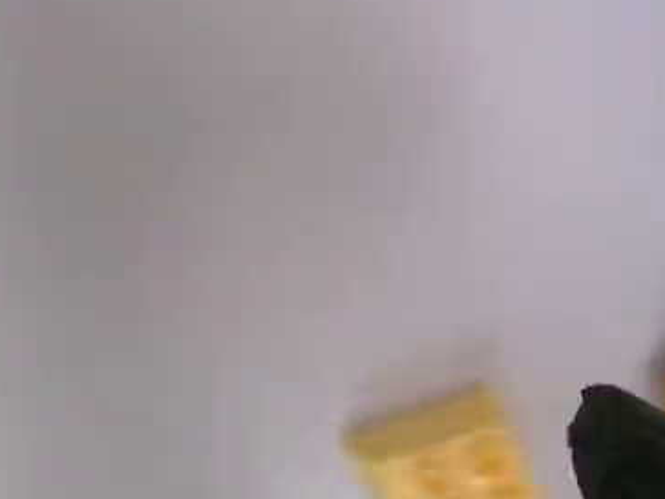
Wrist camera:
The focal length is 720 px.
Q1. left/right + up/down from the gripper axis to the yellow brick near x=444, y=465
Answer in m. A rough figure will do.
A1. The alignment correction needed for the yellow brick near x=444, y=465 in the gripper's frame is 0.06 metres right and 0.09 metres down.

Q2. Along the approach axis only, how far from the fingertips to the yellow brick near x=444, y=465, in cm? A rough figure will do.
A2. Still 7 centimetres.

